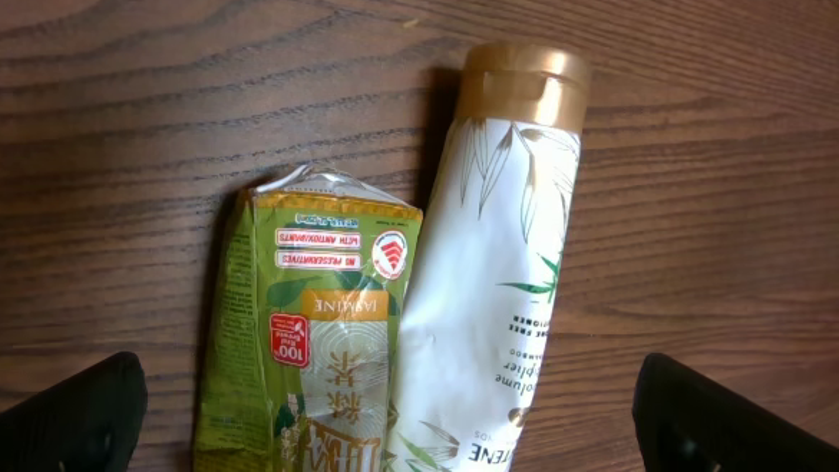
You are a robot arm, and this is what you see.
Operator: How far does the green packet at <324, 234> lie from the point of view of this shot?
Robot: 0.13 m
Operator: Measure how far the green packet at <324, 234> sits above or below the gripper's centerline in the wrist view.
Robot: up 0.01 m
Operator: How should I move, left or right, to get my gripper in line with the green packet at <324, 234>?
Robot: left
